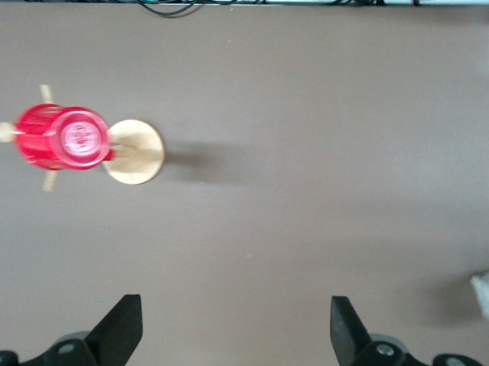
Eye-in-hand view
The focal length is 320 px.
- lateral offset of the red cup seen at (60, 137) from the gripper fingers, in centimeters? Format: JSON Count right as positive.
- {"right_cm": -18.4}
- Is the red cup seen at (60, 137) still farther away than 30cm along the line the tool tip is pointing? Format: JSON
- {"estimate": false}
